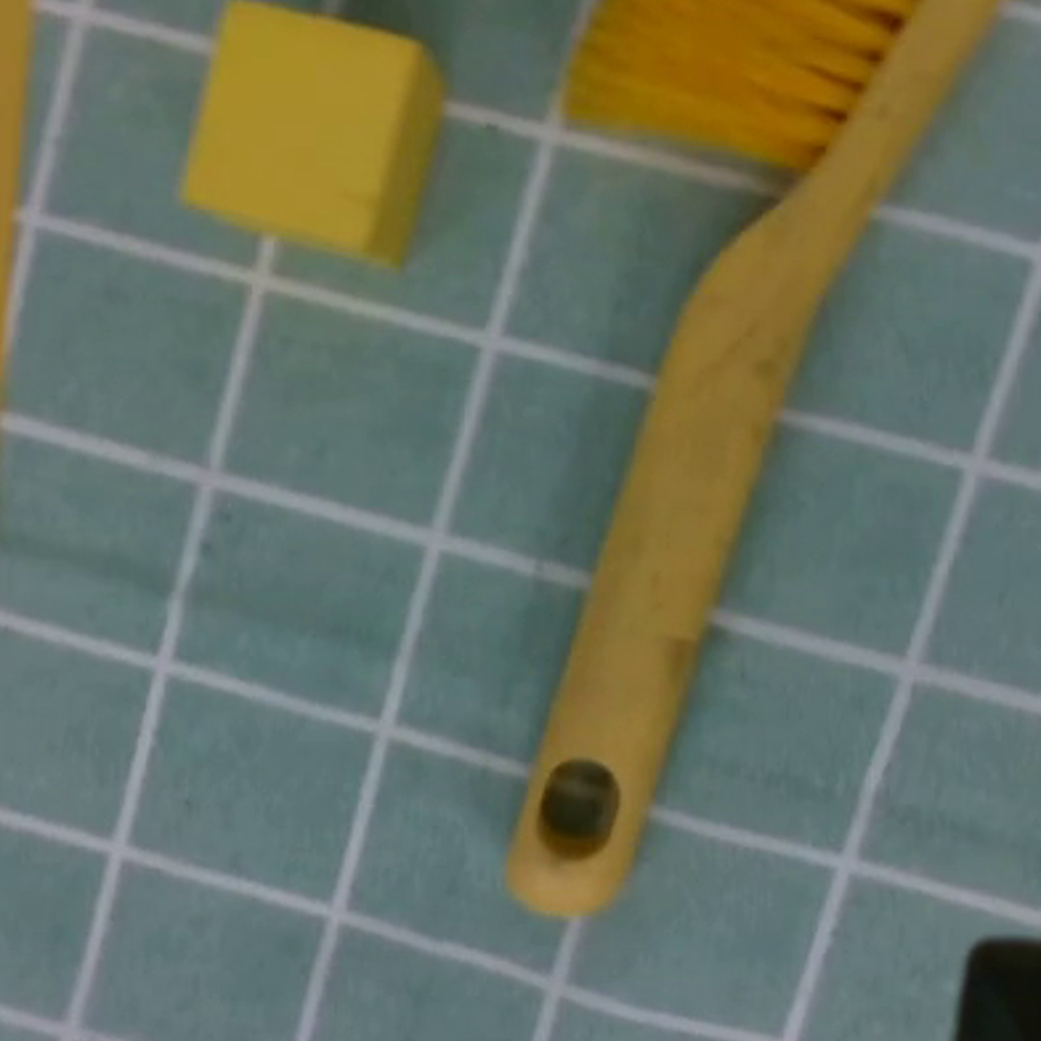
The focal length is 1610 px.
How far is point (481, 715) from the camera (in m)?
0.323
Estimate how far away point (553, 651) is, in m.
0.319
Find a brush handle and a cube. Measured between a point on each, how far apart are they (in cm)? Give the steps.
Brush handle: pixel (736, 351), depth ≈ 29.2 cm
Cube: pixel (317, 126), depth ≈ 28.1 cm
Gap in the image plane ≈ 8.4 cm
Depth gap = 29.2 - 28.1 = 1.1 cm
Total distance = √(gap in the image plane² + depth gap²) = √(8.4² + 1.1²) = 8.5 cm
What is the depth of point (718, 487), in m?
0.295
